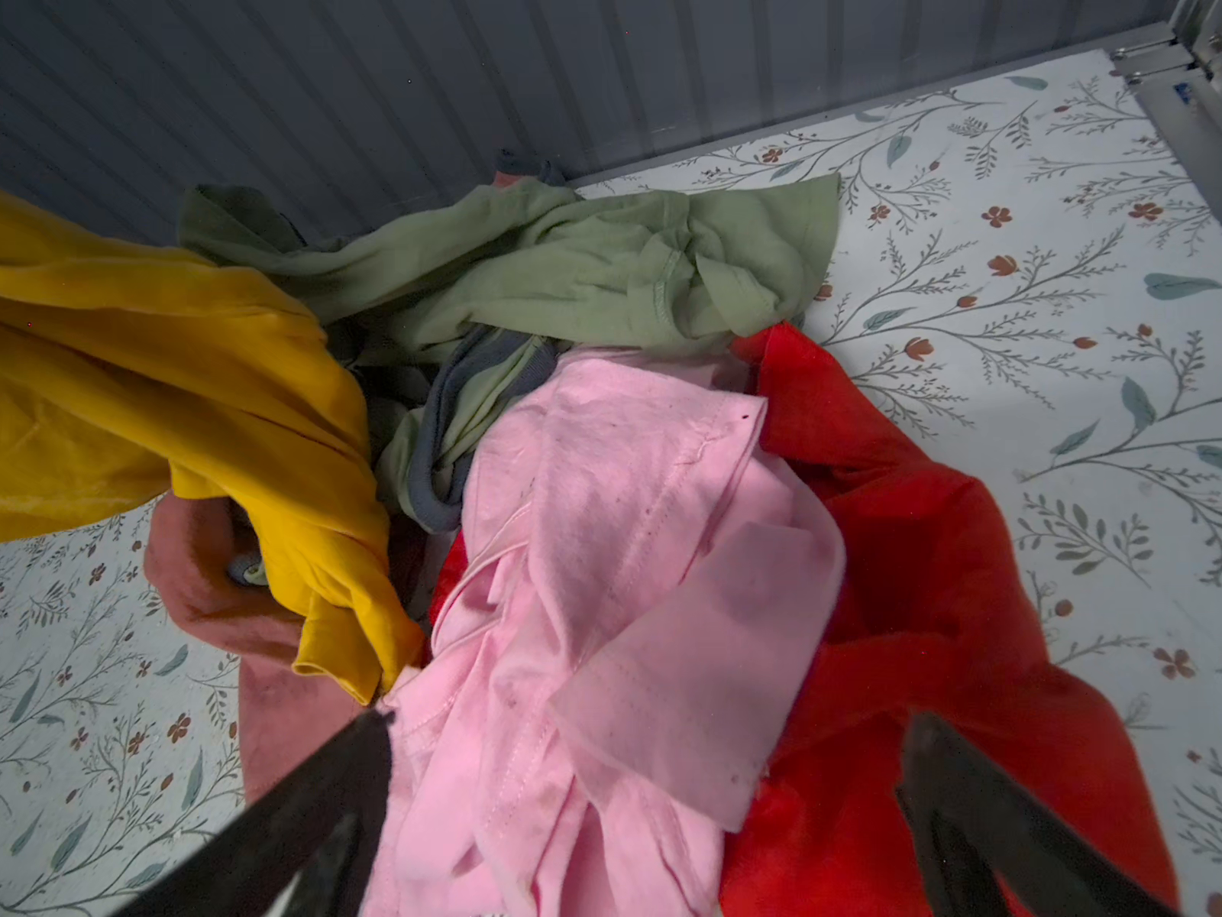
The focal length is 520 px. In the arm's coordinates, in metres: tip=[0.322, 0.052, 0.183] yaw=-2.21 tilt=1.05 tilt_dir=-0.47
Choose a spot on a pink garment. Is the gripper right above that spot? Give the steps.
Pink garment: pixel (616, 554)
Spot straight below the gripper: (697, 755)
Error right in the image ~ -0.028 m
Error up in the image ~ 0.059 m
Image right, in the arm's axes = (cos(yaw), sin(yaw)) = (cos(-2.21), sin(-2.21)) = (-0.597, -0.803)
Image up, in the arm's axes = (-sin(yaw), cos(yaw)) = (0.803, -0.597)
Move = error right * image right + error up * image up = -0.028 * (-0.597, -0.803) + 0.059 * (0.803, -0.597) = (0.064, -0.013) m
Goal = tip + move = (0.322, 0.052) + (0.064, -0.013) = (0.386, 0.039) m
Distance to move = sqrt(0.064**2 + (-0.013)**2) = 0.065 m
Lined up (within 0.02 m)? 0.065 >= 0.02, so no
